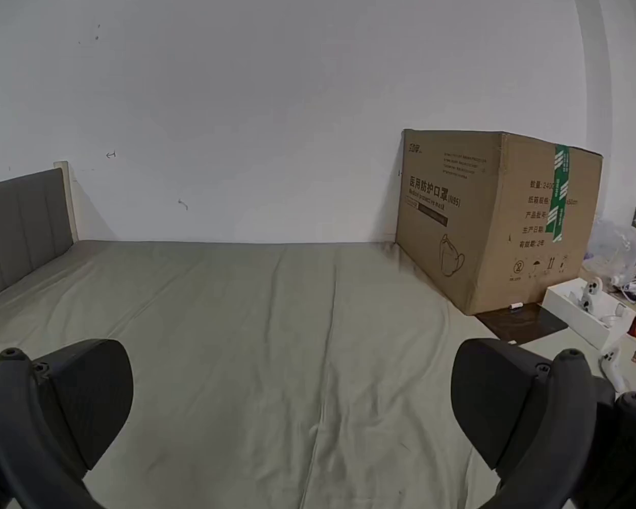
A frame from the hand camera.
**Question:** Which is nearest the camera out of the point at (322, 365) and the point at (337, 425)?
A. the point at (337, 425)
B. the point at (322, 365)
**Answer:** A.

**Question:** What is the depth separation between the point at (322, 321) and the point at (413, 237), the farther of the two?
A. 386 mm
B. 210 mm
**Answer:** A.

**Question:** Give an estimate of the distance between the point at (413, 237) and the point at (198, 78).
A. 384 mm
B. 232 mm
C. 1056 mm
D. 637 mm
**Answer:** C.

**Question:** Determine the distance from the point at (466, 217) to the point at (174, 237).
A. 2958 mm
B. 1120 mm
C. 1820 mm
D. 4808 mm
**Answer:** B.

**Question:** From where the camera stands, is the point at (174, 237) or the point at (466, 217) closer?
A. the point at (466, 217)
B. the point at (174, 237)
**Answer:** A.

**Question:** Tell me the distance from the viewpoint to the point at (198, 78).
A. 911 mm
B. 1423 mm
**Answer:** A.

**Question:** Let me check the distance from the point at (322, 365) to the point at (337, 425).
A. 151 mm
B. 322 mm
C. 686 mm
**Answer:** A.

